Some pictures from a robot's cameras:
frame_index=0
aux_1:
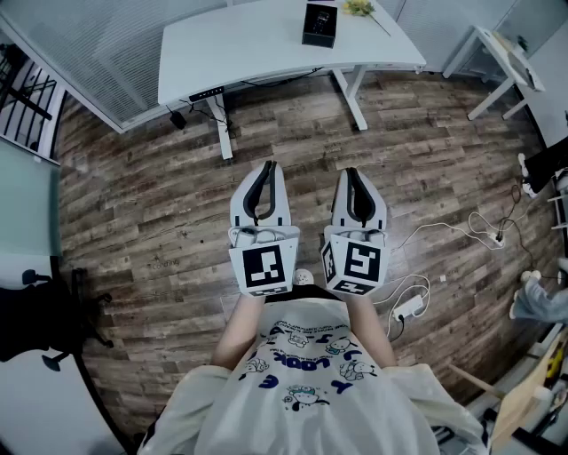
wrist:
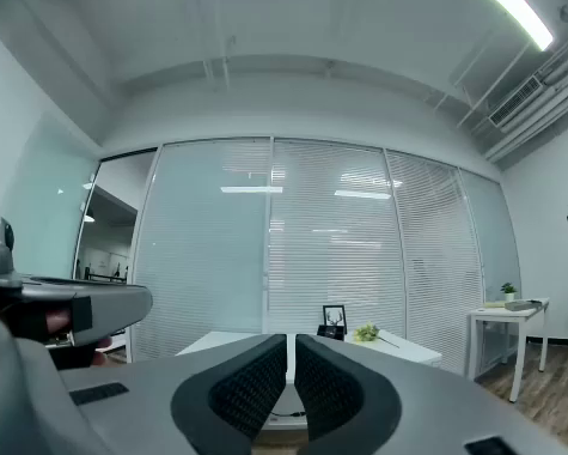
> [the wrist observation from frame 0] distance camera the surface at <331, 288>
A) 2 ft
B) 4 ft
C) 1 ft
B
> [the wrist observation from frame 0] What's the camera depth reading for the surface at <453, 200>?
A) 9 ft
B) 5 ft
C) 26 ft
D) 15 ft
B
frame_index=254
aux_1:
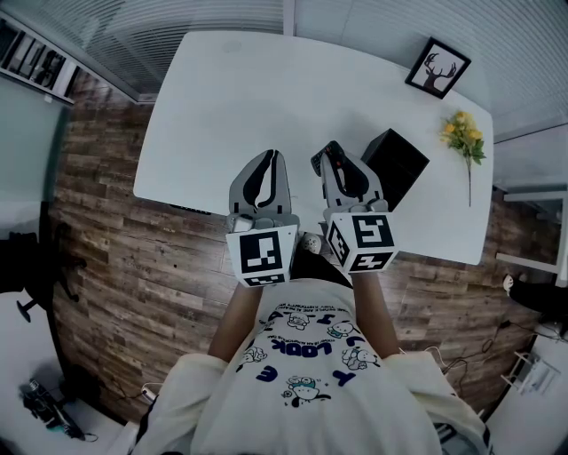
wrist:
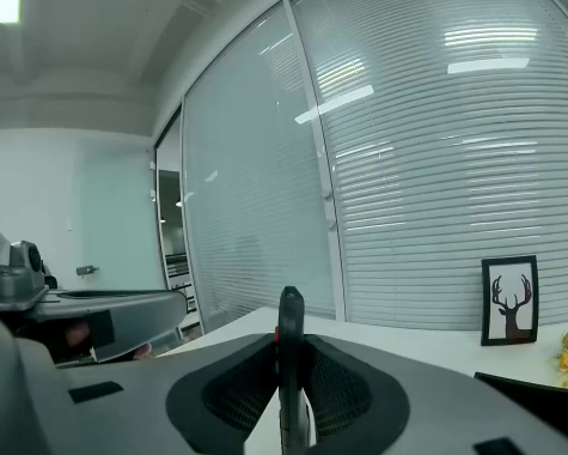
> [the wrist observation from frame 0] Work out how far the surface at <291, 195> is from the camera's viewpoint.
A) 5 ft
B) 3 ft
A
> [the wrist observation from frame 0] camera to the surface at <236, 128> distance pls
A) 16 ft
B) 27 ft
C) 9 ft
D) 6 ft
D
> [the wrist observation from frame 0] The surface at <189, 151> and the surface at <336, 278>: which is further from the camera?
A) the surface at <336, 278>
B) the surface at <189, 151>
B
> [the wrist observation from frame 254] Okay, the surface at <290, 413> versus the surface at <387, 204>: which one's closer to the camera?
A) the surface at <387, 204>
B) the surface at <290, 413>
B
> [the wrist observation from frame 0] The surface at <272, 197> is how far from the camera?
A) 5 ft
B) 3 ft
A
